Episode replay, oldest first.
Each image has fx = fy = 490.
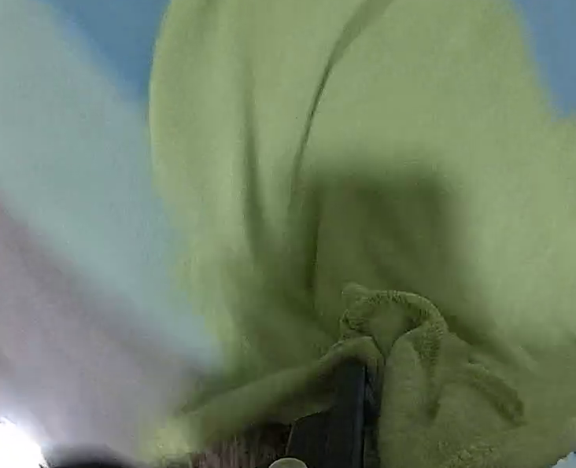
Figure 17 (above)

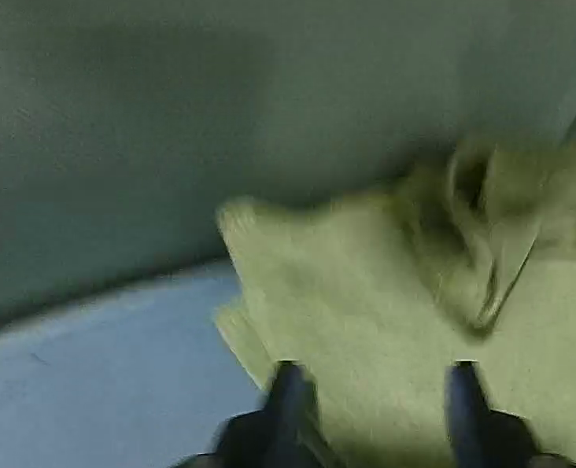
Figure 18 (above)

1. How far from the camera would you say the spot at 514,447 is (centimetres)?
Depth: 7.7 cm.
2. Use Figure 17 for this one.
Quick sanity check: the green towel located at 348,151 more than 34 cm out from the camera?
No
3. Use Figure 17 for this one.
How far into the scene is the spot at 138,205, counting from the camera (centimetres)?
Roughly 24.3 cm from the viewpoint.
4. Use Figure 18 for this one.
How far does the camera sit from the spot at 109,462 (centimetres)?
11.7 cm, roughly.
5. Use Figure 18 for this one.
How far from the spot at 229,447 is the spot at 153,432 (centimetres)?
Somewhere around 5.2 cm.
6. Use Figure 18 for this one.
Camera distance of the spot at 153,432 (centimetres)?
Its depth is about 12.7 cm.
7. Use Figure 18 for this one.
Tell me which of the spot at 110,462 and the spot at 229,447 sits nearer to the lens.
the spot at 229,447
